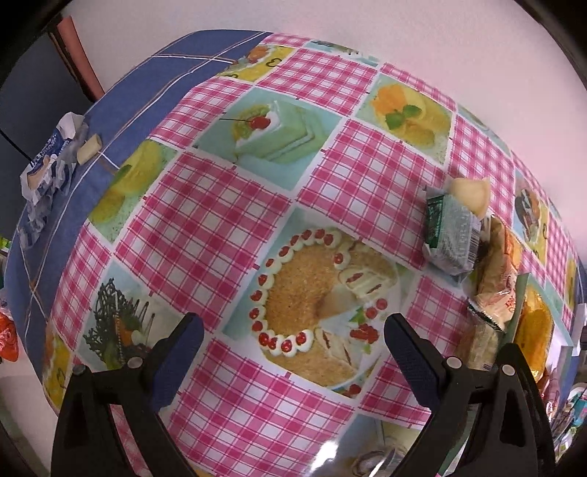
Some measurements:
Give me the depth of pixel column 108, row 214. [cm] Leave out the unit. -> 16.7
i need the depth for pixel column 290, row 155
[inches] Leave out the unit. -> 7.4
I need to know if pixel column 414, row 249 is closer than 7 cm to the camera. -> No
